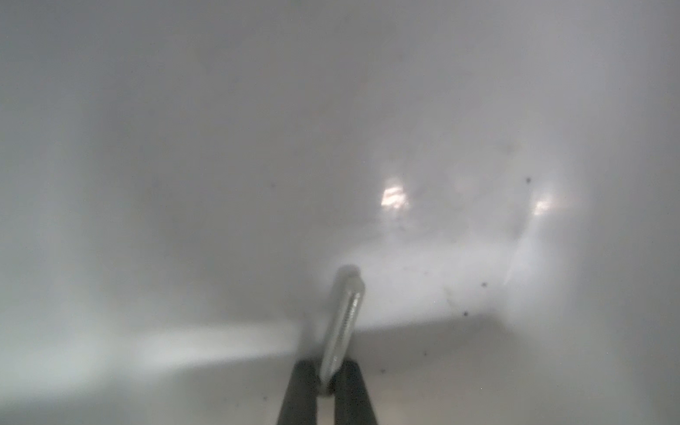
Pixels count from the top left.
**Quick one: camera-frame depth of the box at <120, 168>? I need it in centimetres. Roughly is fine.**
approx. 5 centimetres

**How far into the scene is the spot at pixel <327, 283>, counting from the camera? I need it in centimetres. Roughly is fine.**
approx. 7 centimetres

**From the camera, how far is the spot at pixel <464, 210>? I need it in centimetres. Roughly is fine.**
approx. 7 centimetres

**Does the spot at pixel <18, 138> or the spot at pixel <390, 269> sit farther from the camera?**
the spot at pixel <390, 269>

